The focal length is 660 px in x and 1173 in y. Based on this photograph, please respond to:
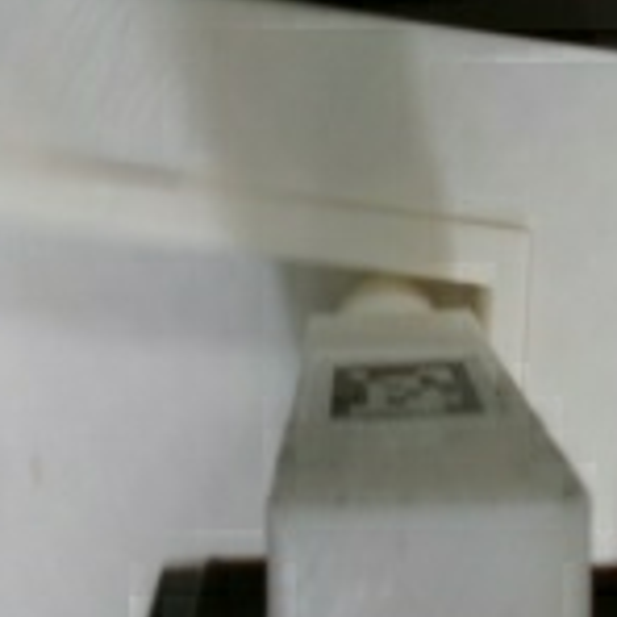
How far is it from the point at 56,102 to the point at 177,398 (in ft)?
0.15

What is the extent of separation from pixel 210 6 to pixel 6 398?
76 millimetres

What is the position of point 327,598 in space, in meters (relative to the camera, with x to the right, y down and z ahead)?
(0.002, 0.015, 0.061)

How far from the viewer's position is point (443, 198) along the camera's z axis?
0.408ft

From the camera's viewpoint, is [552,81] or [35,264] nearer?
[552,81]

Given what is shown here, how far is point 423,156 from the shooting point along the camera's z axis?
124 millimetres

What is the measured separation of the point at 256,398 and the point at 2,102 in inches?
2.45

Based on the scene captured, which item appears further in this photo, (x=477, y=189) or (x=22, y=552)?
(x=22, y=552)

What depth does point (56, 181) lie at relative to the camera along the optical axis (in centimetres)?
13.2

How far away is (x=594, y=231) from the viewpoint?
0.12 m

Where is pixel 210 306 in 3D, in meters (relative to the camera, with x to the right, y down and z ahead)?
(-0.023, 0.000, 0.155)

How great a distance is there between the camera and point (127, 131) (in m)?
0.13

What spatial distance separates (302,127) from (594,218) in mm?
57

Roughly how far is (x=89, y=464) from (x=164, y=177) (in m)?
0.05

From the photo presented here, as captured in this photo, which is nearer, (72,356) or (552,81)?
(552,81)

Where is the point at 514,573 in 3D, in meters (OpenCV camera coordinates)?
(0.019, 0.014, 0.059)

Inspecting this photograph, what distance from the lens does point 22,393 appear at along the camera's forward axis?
0.529ft

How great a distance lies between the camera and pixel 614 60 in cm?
12.0

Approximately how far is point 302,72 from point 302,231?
0.056 ft

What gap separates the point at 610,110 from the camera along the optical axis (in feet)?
0.39

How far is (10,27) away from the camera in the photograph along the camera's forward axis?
0.13 meters
